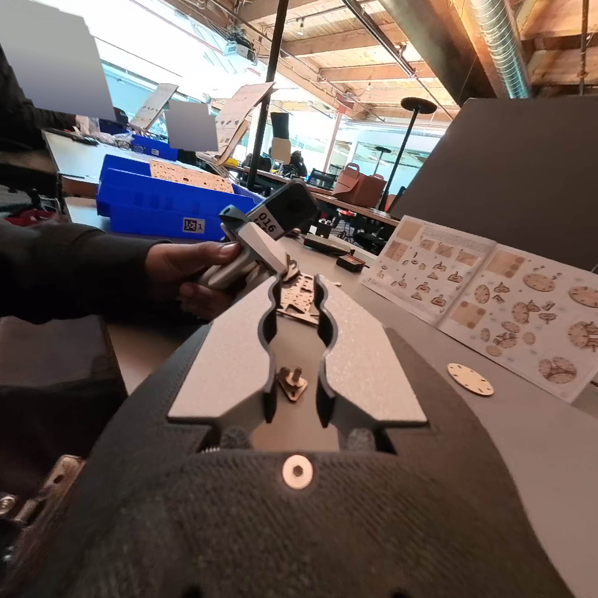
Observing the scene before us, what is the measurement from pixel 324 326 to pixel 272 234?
0.706 feet

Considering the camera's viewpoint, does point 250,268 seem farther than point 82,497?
Yes

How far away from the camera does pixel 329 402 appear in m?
0.072

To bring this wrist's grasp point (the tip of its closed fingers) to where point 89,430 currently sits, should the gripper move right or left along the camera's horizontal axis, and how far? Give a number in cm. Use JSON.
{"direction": "left", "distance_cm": 19.7}

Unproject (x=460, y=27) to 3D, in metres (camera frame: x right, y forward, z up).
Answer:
(1.926, 2.999, 3.244)

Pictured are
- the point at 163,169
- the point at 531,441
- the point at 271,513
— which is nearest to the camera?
the point at 271,513

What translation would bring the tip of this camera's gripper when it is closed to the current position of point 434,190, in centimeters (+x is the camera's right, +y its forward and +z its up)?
(27.6, 35.7, 20.5)

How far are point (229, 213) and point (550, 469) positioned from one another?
0.363 m

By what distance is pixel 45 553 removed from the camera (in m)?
0.171

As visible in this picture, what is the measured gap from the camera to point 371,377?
0.074 m

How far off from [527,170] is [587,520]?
1.583 ft

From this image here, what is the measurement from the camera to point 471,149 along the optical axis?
49.0 centimetres

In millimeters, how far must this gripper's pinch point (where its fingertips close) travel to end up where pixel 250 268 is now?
97

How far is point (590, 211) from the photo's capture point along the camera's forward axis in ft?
1.208

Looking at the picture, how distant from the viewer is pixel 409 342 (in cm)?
36.8

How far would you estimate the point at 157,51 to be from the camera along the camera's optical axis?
181.90 inches

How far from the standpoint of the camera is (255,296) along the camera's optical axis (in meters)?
0.111

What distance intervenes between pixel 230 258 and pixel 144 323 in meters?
0.130

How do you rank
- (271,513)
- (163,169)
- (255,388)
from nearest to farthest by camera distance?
(271,513), (255,388), (163,169)

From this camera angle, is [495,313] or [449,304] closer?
[495,313]

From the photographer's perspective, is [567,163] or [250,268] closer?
[250,268]

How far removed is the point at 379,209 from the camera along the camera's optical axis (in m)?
3.360

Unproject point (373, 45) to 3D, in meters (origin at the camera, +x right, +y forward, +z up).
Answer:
(1.302, 4.396, 4.434)

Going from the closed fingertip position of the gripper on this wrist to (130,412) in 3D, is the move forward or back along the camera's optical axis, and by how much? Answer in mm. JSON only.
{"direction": "back", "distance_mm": 88}

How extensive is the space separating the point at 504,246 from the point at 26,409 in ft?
2.086

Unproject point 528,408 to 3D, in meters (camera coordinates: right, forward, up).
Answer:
(0.274, 0.299, -0.130)

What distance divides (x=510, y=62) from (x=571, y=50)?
59.39 inches
